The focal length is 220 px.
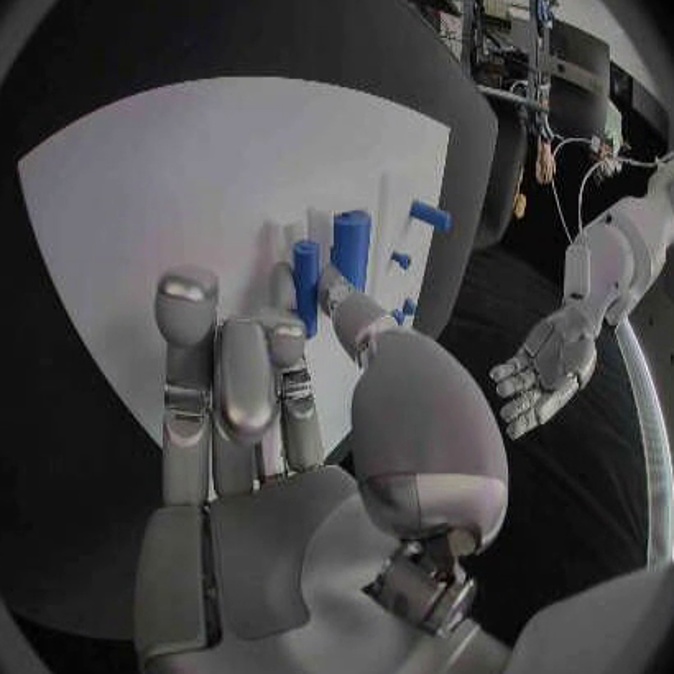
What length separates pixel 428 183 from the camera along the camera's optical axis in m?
0.238

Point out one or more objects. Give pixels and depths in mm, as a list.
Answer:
- larger blue block (350, 247): 136 mm

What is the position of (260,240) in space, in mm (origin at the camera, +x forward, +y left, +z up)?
(120, 44, 46)

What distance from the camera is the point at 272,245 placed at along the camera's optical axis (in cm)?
12.7

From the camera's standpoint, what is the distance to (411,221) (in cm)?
23.8

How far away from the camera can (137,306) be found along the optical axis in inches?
3.14

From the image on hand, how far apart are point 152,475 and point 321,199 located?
20.7cm

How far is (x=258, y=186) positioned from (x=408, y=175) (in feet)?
0.537

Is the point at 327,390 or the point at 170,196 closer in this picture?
the point at 170,196

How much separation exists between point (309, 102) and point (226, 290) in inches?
4.03

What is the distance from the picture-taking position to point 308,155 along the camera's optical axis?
0.118m

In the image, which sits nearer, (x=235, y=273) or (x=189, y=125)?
(x=189, y=125)

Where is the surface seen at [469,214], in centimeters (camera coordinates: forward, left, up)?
(46.4, -33.0, 24.1)

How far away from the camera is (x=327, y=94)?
0.349 feet

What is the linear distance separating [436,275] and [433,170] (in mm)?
215

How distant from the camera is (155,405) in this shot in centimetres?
10.4

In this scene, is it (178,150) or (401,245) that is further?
(401,245)

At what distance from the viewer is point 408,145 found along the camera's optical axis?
0.594ft
